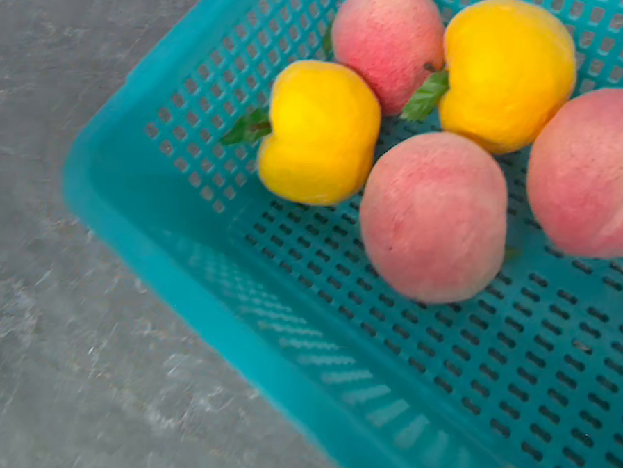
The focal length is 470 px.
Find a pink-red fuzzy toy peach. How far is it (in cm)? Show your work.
Position in the image: (437, 196)
Endpoints: (360, 218), (505, 218)
Size in the image = 505 - 360 = 145 px
Actual size ≈ 6.8 cm
Distance = focal length * actual size / size in the image = 470 * 6.8 / 145 = 22.0 cm
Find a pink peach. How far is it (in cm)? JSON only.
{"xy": [387, 25], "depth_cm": 26.3}
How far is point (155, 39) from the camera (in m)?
0.42
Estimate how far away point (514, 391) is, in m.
0.23
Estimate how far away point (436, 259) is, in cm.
21.2
